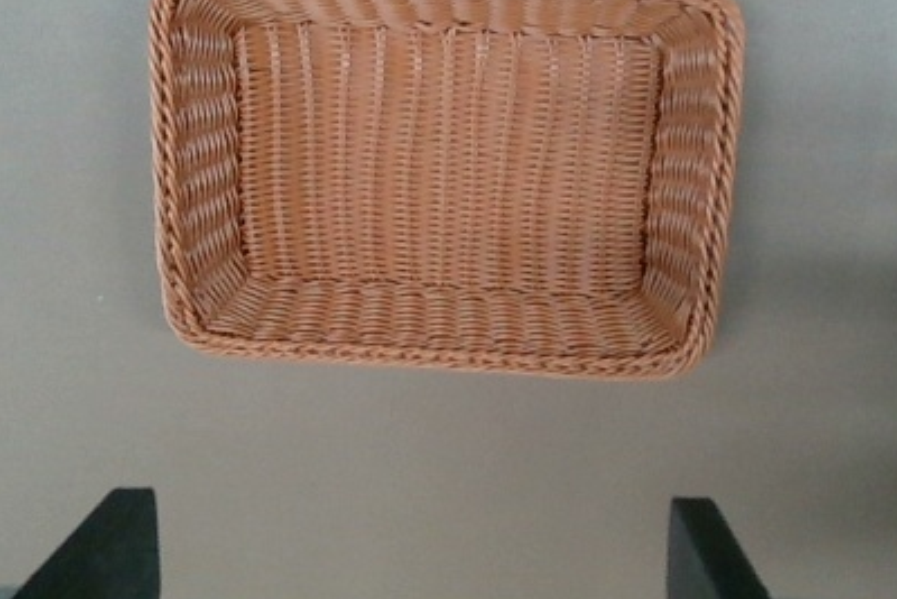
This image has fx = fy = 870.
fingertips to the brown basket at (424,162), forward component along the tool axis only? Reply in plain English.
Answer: 42.1 cm along the approach axis.
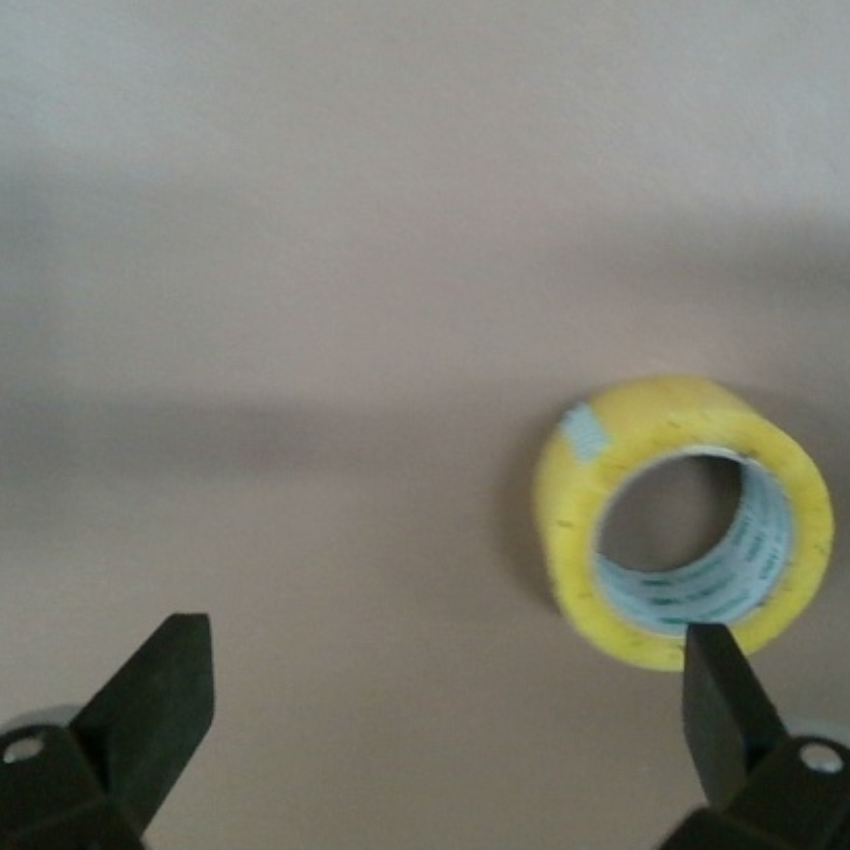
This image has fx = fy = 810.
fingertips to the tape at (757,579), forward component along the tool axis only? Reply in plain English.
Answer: 15.6 cm along the approach axis.
